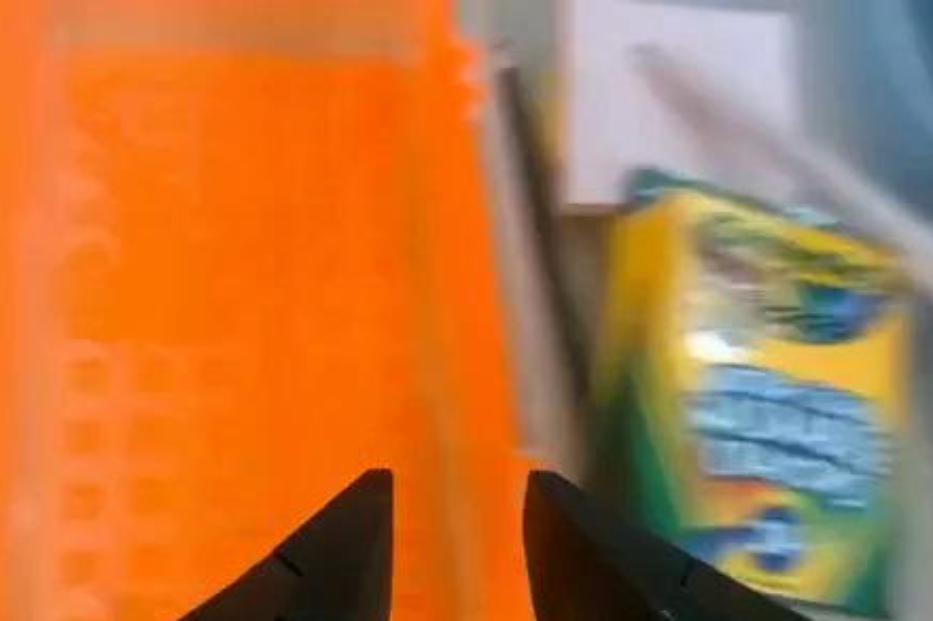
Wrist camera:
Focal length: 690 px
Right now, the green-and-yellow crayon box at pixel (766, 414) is 9.6 cm from the gripper tips.
